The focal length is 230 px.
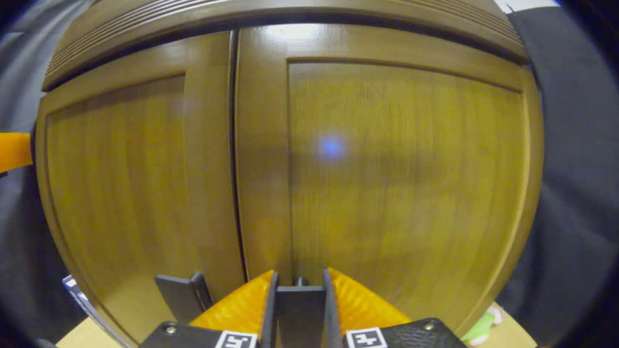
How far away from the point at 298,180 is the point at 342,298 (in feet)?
0.261

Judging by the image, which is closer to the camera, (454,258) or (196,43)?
(196,43)

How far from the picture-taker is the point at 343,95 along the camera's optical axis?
0.400ft

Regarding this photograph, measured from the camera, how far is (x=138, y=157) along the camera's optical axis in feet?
0.414

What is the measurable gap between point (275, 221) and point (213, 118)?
8.0 centimetres

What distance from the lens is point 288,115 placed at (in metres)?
0.123

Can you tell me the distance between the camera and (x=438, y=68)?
0.119 meters

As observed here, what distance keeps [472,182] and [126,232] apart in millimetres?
275

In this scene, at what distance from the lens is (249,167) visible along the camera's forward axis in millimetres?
127

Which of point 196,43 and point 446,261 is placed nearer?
point 196,43

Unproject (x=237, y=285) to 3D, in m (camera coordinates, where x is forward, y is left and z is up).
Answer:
(0.142, 0.052, -0.093)

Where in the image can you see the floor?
[508, 341]

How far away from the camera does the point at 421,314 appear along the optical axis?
0.523 feet

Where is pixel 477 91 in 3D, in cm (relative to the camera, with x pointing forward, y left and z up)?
(12.3, -12.4, 6.9)

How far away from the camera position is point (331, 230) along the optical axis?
0.137 meters

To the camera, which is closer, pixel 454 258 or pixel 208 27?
pixel 208 27

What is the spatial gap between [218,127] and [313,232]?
9.2 cm

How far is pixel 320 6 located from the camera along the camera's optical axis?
0.356ft
